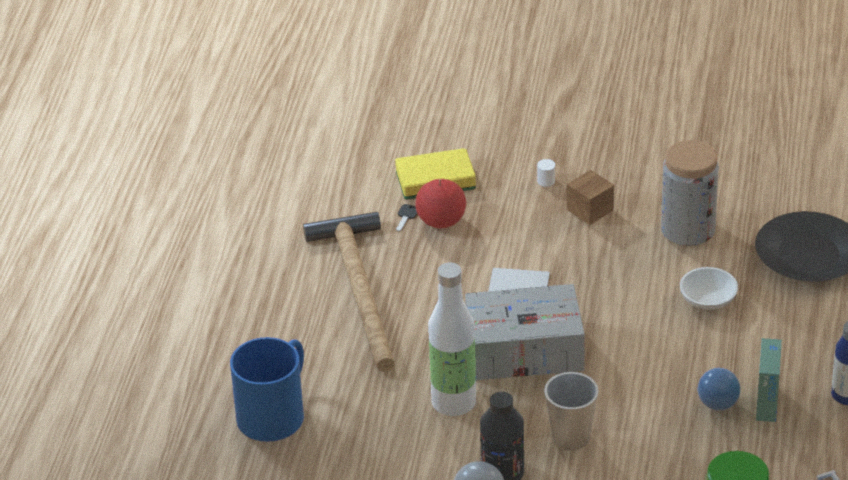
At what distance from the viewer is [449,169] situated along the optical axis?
3.807 m

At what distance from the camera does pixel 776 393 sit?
3.383m

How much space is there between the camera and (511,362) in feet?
11.422

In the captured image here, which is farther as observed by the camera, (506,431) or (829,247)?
(829,247)

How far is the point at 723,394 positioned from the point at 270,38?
1.095 m

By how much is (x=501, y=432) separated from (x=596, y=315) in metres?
0.365

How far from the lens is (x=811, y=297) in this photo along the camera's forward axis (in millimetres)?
3605

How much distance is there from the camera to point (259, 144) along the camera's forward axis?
391.0 centimetres

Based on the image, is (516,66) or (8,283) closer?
(8,283)

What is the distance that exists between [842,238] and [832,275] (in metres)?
0.089

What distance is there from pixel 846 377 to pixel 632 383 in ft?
0.940

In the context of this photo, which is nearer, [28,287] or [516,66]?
[28,287]

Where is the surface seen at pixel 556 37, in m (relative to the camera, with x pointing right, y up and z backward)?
(0.210, 0.321, -4.097)

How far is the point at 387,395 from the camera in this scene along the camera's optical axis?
348.0cm

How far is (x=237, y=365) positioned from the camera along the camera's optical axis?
3417 millimetres

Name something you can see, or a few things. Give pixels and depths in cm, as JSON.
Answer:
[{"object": "sponge", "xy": [433, 169], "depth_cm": 380.8}, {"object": "box", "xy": [527, 331], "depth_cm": 346.9}]

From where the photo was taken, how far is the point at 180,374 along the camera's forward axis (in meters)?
3.525

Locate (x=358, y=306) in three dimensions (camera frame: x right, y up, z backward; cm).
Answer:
(-9.1, -9.3, -359.7)
